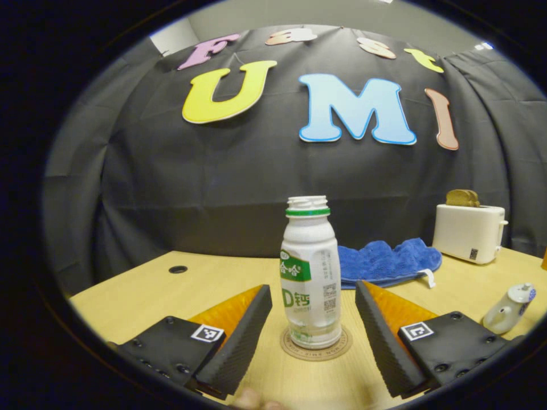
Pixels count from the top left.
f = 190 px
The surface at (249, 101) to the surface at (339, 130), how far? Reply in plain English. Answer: A string stretched from the surface at (249, 101) to the surface at (339, 130) would measure 0.321 metres.
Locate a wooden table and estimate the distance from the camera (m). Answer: (173, 290), 0.317 metres
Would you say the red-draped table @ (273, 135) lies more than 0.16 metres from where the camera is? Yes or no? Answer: No red-draped table in view, so I can't say.
